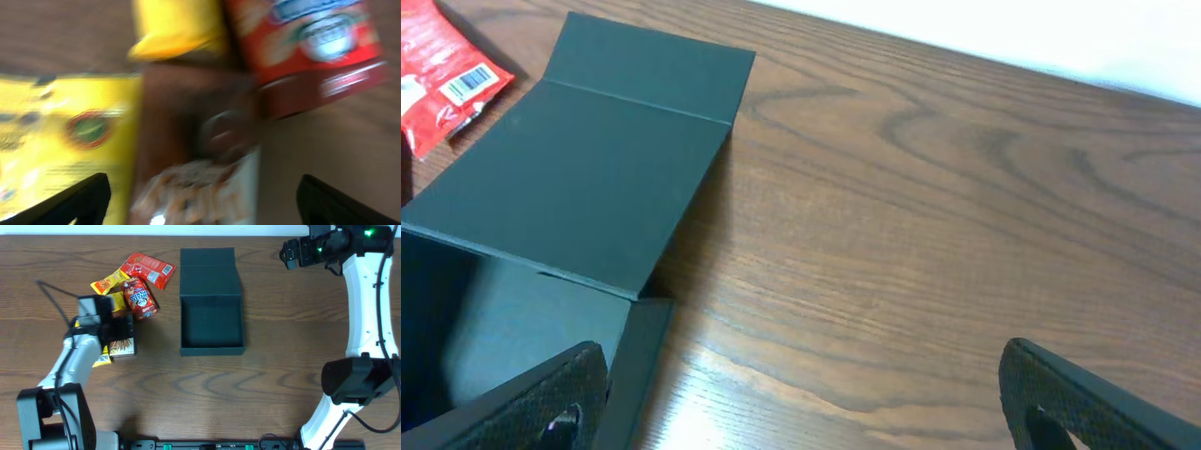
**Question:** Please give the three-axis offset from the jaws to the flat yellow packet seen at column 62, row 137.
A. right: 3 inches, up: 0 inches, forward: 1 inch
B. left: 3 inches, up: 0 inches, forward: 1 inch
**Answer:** B

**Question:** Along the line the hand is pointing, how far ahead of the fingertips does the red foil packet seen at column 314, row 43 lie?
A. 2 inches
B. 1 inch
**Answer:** A

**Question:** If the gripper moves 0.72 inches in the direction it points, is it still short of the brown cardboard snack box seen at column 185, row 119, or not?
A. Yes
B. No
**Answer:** A

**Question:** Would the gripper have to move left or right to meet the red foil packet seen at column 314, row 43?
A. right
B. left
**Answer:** A

